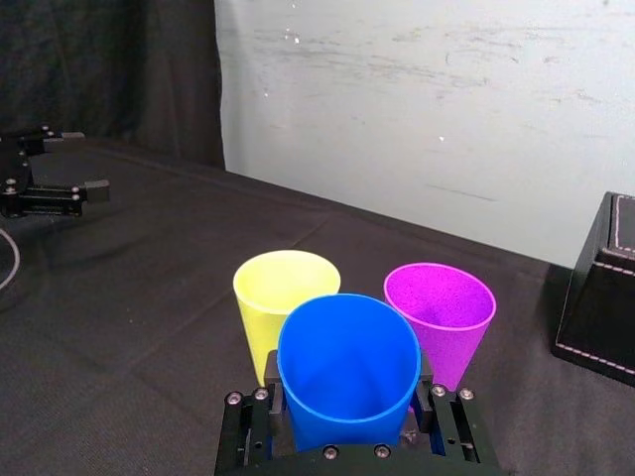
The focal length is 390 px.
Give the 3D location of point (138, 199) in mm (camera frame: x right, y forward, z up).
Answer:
(-246, 522, 60)

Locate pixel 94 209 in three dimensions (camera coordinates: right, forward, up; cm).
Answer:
(-28.8, 49.3, 4.4)

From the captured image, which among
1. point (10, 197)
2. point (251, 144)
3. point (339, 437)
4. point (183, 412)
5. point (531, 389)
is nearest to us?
point (339, 437)

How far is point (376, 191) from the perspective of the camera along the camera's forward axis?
79.2 cm

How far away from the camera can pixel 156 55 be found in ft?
2.581

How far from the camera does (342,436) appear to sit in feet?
0.465

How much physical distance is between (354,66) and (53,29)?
0.518 metres

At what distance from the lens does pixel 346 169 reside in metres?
0.812

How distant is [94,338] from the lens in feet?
0.978

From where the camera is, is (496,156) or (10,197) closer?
(10,197)

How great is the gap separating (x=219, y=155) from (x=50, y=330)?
59.4 centimetres

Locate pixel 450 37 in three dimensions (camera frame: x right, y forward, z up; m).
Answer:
(0.203, 0.607, 0.325)

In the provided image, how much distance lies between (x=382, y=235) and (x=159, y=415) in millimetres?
296

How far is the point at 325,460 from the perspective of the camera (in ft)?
0.372

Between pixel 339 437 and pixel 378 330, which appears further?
pixel 378 330

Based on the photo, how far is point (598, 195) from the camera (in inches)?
22.70

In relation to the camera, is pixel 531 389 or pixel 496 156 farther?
pixel 496 156

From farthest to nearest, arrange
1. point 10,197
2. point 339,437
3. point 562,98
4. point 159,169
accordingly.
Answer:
point 159,169 → point 562,98 → point 10,197 → point 339,437

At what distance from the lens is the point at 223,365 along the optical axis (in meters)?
0.280

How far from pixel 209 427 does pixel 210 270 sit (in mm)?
176

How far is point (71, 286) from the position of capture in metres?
0.354

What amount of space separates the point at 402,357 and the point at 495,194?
575 mm

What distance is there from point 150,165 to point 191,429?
0.513 m
